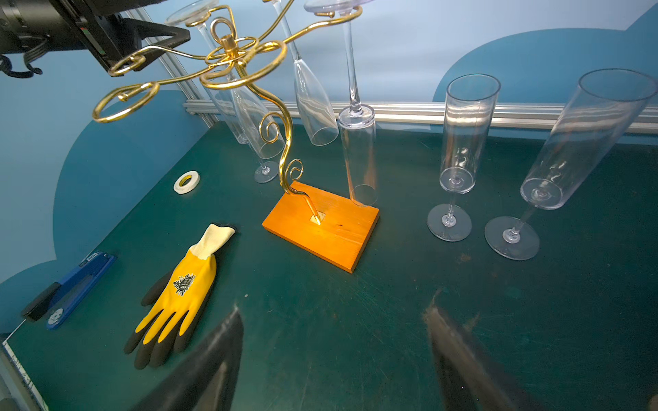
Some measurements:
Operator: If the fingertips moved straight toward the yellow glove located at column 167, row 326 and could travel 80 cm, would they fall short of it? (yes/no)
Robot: no
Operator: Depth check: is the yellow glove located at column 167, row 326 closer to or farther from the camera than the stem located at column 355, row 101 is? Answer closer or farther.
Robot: farther
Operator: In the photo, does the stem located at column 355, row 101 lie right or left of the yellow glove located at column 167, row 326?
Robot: right
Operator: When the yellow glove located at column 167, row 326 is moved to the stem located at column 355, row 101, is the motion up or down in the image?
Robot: up
